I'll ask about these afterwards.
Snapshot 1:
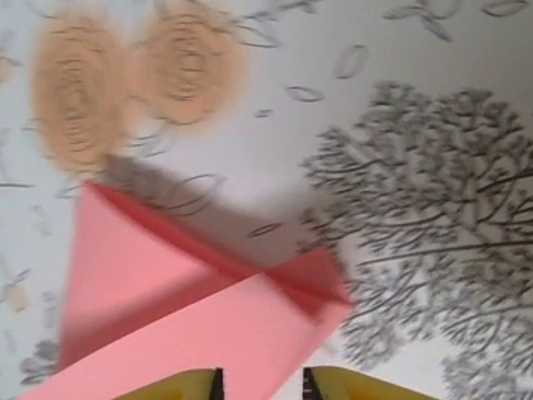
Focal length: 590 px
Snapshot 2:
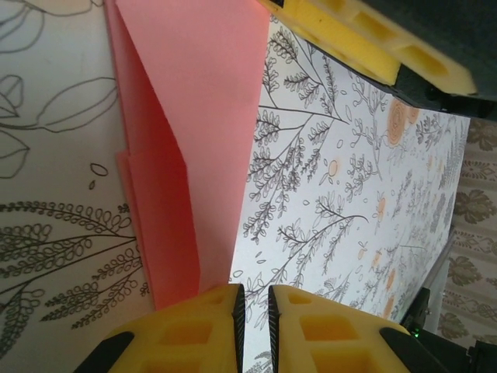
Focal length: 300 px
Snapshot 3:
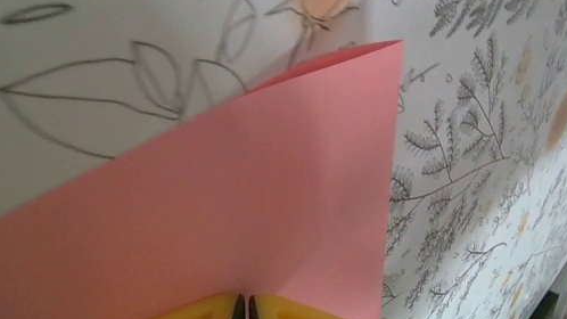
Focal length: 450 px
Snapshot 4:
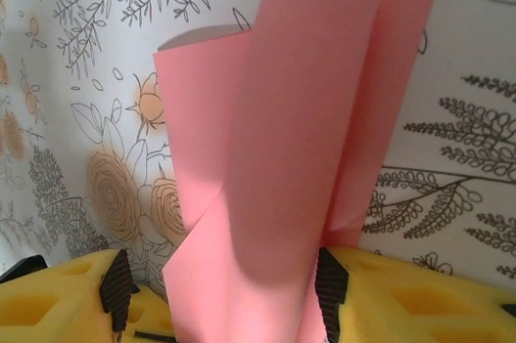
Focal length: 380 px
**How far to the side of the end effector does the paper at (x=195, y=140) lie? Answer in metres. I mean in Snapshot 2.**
left by 0.019 m

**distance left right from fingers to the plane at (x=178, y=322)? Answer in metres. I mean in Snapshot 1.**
left by 0.021 m

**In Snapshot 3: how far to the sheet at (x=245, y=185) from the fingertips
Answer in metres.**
approx. 0.031 m

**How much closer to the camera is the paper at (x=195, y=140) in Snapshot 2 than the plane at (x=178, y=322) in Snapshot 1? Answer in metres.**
0.061 m

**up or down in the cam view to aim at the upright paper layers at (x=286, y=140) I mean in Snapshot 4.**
up

